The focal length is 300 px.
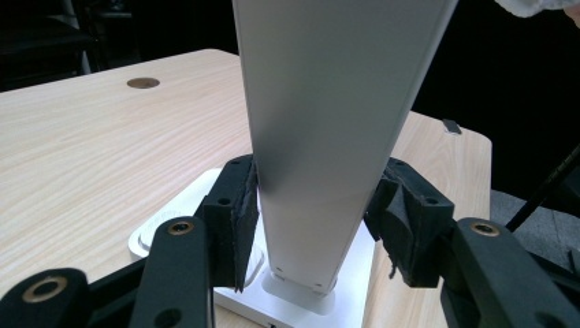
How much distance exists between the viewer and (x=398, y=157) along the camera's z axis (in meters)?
0.385

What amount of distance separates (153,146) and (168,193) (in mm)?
84

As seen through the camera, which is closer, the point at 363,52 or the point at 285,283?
the point at 363,52

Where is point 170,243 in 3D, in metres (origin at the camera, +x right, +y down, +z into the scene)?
(-0.026, 0.018, 0.065)

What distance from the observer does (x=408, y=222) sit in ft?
0.263

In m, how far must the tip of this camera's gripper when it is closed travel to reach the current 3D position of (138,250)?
0.174

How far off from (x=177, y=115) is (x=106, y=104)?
0.325 ft

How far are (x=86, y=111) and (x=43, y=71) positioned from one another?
5.185 ft

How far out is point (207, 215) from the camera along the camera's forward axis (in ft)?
0.250

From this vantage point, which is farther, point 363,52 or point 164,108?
point 164,108

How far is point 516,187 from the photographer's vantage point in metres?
1.106

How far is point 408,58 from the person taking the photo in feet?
0.178

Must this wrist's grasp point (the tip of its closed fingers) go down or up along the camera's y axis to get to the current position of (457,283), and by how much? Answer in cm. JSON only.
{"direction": "down", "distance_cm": 2.2}

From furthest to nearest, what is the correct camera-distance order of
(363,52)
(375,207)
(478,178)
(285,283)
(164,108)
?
(164,108) → (478,178) → (285,283) → (375,207) → (363,52)

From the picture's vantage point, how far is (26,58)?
3.590 feet

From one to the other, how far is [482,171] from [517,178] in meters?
0.900

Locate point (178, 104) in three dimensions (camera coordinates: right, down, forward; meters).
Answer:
(-0.161, -0.086, 0.432)

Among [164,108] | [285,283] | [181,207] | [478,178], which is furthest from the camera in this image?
[164,108]

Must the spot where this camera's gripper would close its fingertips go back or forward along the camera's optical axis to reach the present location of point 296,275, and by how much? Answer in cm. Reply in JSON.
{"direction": "forward", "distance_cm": 6.7}

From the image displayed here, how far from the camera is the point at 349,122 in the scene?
70mm

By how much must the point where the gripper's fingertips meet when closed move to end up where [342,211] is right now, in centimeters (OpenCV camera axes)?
(0.7, 0.9, -1.7)

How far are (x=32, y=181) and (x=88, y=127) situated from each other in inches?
4.04

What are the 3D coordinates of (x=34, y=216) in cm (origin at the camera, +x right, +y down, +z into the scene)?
(-20.4, 4.3, 23.6)

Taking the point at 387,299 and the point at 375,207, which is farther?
the point at 387,299

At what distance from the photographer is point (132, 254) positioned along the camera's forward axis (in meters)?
0.219

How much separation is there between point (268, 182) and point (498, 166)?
1.212 m

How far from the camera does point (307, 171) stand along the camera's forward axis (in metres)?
0.087
